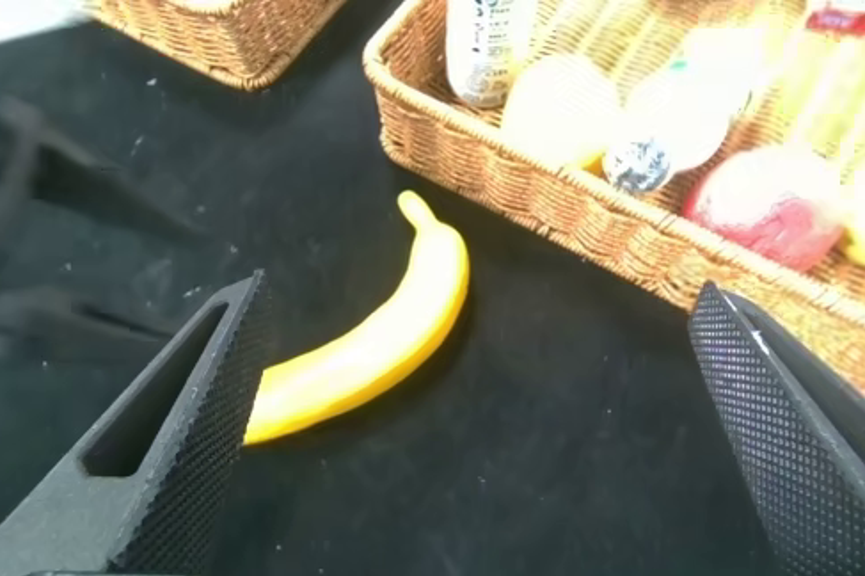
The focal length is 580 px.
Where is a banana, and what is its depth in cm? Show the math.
Pixel: (380, 338)
Edge pixels: (294, 432), (452, 228)
Size in the image = √((452 - 294)² + (432 - 228)²) = 258 px
Physical size ≈ 13.9 cm
Depth = focal length × physical size / size in the image = 580 × 13.9 / 258 = 31.2 cm
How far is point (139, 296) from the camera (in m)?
0.345
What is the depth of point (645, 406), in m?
0.301
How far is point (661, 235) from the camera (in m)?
0.276
